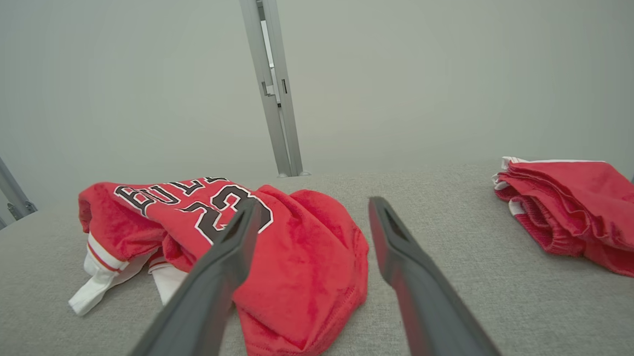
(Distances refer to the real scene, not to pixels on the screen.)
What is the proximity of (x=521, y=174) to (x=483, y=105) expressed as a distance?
0.454 metres

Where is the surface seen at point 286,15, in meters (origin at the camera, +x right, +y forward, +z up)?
(-0.070, 0.621, 0.374)

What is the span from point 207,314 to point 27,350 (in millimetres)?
312

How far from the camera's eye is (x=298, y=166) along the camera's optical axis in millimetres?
792

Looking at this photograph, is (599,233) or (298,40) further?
(298,40)

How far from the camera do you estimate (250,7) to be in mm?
613

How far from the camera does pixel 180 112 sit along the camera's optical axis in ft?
2.404

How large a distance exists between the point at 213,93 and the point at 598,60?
0.930 m

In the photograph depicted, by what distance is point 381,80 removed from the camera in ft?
2.202

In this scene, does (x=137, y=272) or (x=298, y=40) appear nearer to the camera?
(x=137, y=272)

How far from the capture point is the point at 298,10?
2.018ft

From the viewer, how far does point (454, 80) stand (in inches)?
26.05

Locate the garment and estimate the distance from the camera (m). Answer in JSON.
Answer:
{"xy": [304, 273], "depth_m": 0.238}

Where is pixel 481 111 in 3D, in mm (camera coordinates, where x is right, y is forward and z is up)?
(410, 691, 166)

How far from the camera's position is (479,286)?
9.10 inches

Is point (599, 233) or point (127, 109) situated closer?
point (599, 233)

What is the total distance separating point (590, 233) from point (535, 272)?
5.2 centimetres

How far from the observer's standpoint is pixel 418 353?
0.065 metres
